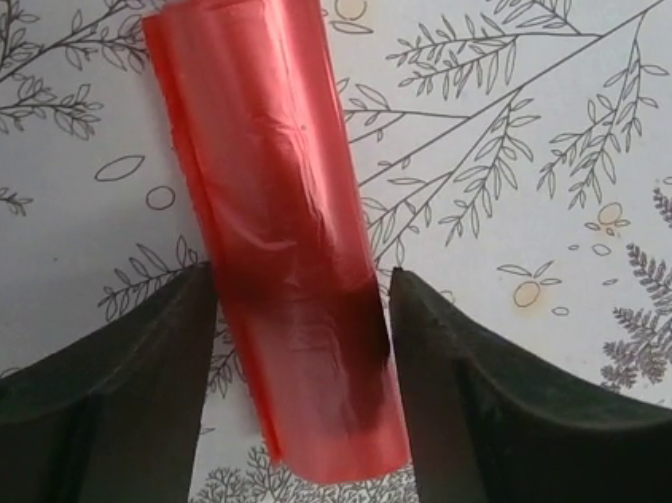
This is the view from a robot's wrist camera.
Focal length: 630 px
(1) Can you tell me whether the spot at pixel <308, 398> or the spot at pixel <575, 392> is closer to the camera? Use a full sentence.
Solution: In the depth comparison of the spot at pixel <308, 398> and the spot at pixel <575, 392>, the closer one is the spot at pixel <575, 392>.
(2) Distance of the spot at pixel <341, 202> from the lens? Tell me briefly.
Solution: The depth of the spot at pixel <341, 202> is 13.5 centimeters.
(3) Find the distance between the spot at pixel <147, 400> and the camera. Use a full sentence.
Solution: In this image, the depth of the spot at pixel <147, 400> is roughly 8.8 centimeters.
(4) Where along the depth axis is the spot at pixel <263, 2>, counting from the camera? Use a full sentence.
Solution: Seen from the camera, the spot at pixel <263, 2> lies at a depth of 11.5 centimeters.
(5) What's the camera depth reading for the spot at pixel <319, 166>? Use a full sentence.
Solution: Relative to the camera, the spot at pixel <319, 166> sits at a depth of 12.9 centimeters.
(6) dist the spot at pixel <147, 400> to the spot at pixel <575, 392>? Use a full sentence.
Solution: The distance separating the spot at pixel <147, 400> and the spot at pixel <575, 392> is roughly 5.7 centimeters.
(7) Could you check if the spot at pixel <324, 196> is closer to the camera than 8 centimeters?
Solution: no
